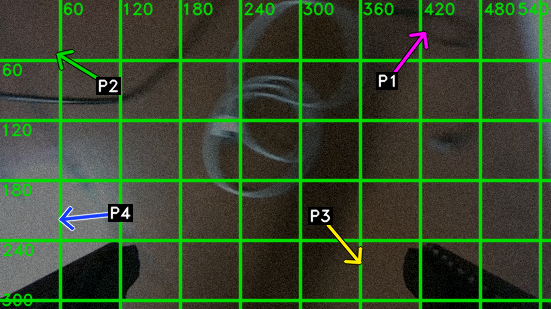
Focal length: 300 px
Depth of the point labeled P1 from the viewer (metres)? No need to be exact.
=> Approximately 0.32 metres.
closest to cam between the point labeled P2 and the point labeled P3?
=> The point labeled P2.
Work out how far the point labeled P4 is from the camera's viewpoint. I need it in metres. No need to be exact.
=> Approximately 0.23 metres.
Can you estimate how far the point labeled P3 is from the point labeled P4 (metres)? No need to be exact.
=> Approximately 0.29 metres.
